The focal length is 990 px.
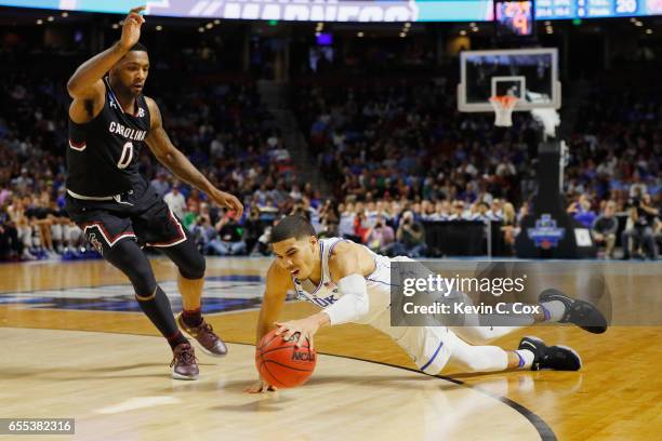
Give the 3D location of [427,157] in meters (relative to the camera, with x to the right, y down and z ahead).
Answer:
(2.44, -1.60, 24.95)

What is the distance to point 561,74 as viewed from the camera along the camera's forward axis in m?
29.4

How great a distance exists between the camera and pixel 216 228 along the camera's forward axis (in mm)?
19734

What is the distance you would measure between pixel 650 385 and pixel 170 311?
266 centimetres

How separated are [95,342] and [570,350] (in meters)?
3.29

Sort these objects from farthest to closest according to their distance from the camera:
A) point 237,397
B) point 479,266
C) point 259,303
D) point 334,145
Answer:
point 334,145 > point 479,266 > point 259,303 > point 237,397

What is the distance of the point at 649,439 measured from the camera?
158 inches

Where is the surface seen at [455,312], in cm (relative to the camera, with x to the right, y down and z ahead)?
(68, 51, 541)

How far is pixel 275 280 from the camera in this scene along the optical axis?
5070mm

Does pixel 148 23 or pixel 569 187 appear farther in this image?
pixel 148 23

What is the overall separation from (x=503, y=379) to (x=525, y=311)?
553 millimetres

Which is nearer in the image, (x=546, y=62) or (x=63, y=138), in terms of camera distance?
(x=546, y=62)

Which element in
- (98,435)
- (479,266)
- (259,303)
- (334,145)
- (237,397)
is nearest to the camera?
(98,435)

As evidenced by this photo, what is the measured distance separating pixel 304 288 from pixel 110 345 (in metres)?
2.31

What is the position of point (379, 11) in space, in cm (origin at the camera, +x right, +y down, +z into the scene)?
(122, -533, 2516)

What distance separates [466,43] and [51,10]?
13.0m

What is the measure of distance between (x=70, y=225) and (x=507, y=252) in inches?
326

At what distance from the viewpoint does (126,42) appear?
487 cm

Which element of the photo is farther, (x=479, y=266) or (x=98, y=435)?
(x=479, y=266)

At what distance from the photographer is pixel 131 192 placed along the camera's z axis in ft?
18.9

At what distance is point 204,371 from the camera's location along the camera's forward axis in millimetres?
5711

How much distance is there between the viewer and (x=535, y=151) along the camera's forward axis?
24344mm

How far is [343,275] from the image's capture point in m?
4.78
